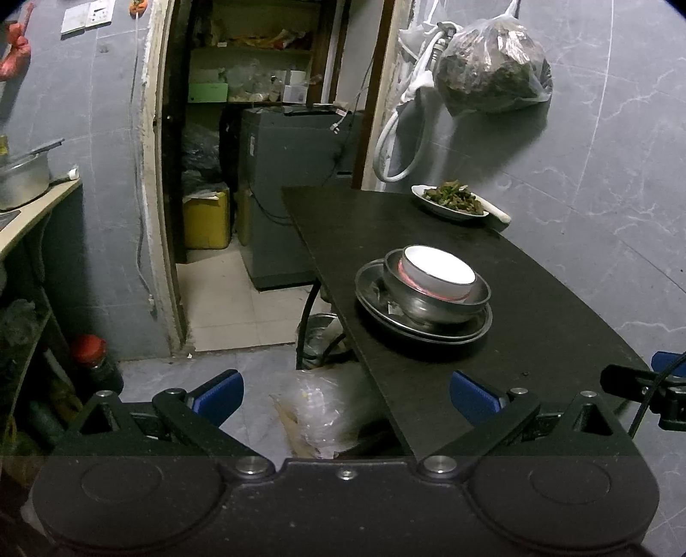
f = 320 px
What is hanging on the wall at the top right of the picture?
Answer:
A full clear plastic bag
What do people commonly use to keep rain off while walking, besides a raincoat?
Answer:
An umbrella
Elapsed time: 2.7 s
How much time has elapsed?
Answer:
The elapsed time is 2.7 seconds.
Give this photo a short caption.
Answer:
Stacked bowls on a dark kitchen table
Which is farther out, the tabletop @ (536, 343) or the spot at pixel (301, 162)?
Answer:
the spot at pixel (301, 162)
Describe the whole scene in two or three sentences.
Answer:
A dark table stands against a grey tiled wall, holding a stack of bowls and dishes and a plate of food. An open doorway behind it leads to a cluttered room with shelves and a grey appliance. A black gripper with blue pads fills the bottom of the view.
